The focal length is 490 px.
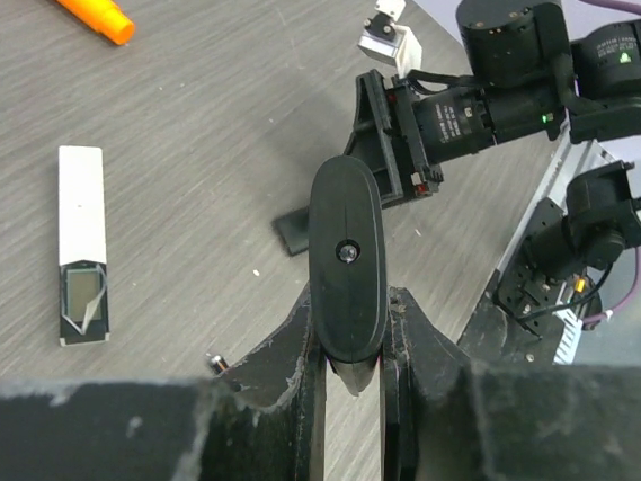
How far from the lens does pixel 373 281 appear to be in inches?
3.62

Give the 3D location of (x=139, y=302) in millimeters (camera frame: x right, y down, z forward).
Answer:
(-136, 47, 385)

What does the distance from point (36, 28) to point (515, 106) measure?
1.395 feet

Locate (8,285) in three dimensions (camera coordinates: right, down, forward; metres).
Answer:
(-0.215, 0.031, 0.359)

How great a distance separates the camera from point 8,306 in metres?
0.353

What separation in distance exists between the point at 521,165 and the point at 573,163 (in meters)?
0.120

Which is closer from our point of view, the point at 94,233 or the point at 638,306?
the point at 94,233

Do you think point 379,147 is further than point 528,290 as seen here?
No

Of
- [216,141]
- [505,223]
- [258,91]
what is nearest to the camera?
[216,141]

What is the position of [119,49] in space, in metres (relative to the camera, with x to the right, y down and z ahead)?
(-0.191, -0.185, 0.483)

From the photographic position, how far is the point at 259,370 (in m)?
0.081

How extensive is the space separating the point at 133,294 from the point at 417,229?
0.940ft

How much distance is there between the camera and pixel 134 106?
0.460 meters

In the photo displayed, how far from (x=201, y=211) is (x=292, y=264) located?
3.63 inches

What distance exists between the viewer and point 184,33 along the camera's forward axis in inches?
20.54

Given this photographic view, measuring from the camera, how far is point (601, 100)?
0.325 metres

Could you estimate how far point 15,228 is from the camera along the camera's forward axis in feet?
1.238

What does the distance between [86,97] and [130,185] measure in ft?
0.312

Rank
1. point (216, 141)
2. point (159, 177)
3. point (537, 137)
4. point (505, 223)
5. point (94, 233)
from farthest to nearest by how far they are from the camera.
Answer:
point (537, 137) → point (505, 223) → point (216, 141) → point (159, 177) → point (94, 233)

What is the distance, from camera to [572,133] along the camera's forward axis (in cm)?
34.3

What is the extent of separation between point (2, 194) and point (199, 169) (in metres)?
0.148

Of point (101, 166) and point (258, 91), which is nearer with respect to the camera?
point (101, 166)

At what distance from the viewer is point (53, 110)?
16.90 inches
